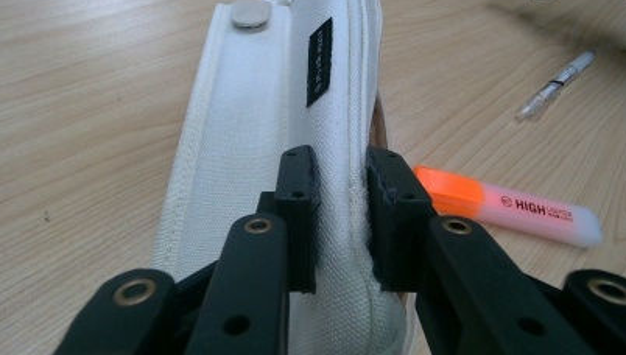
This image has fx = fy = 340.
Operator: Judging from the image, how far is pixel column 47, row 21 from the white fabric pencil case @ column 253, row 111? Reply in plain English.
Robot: Just about 0.155 m.
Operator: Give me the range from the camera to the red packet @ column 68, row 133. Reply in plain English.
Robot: I can't see the red packet here.
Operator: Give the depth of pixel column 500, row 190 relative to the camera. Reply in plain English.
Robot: Depth: 0.204 m.
